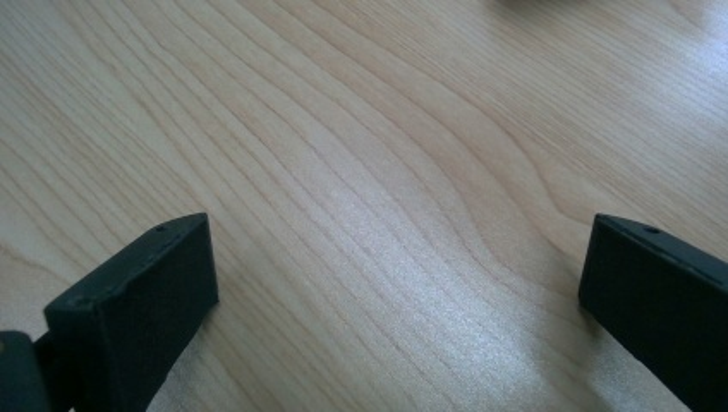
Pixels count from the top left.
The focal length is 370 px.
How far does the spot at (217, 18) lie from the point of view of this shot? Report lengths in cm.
It's 14.5cm away.

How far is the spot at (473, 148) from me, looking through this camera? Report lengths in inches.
It's roughly 4.6in from the lens.

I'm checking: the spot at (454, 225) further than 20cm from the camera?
no

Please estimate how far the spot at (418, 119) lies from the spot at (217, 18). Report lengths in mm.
~91mm

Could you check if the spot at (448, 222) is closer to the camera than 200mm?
yes

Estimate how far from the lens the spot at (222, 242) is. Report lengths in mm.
Its depth is about 105mm.

